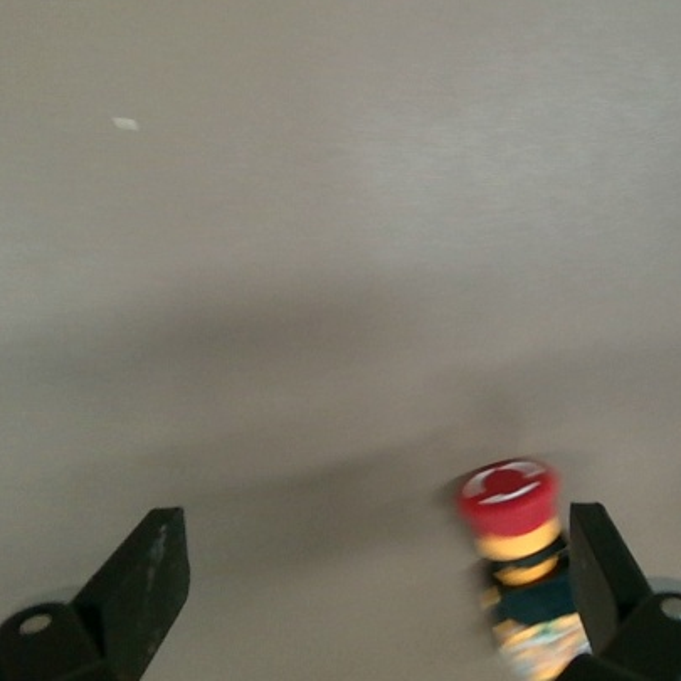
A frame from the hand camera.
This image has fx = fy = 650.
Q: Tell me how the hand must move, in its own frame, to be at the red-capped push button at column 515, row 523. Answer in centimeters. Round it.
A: 5 to the right, then 4 down, then 7 forward
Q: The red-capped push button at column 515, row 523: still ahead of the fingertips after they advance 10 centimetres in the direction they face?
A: No
